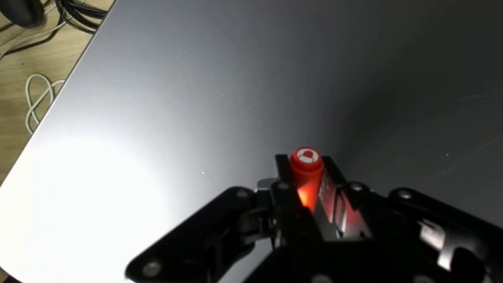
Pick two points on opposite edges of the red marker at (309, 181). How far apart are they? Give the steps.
Real span: about 3.2 cm
Endpoints: (302, 147), (315, 203)
Span in pixels = sqrt((315 - 302)^2 + (203 - 147)^2) = 57 px
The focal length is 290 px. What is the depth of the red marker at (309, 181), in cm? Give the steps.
Depth = focal length * real span / span in pixels = 290 * 3.2 / 57 = 16.3 cm
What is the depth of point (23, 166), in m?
0.227
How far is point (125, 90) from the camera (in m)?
0.200
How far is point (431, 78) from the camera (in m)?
0.186
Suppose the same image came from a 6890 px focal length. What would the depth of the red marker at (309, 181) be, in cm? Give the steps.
Depth = focal length * real span / span in pixels = 6890 * 3.2 / 57 = 386.8 cm
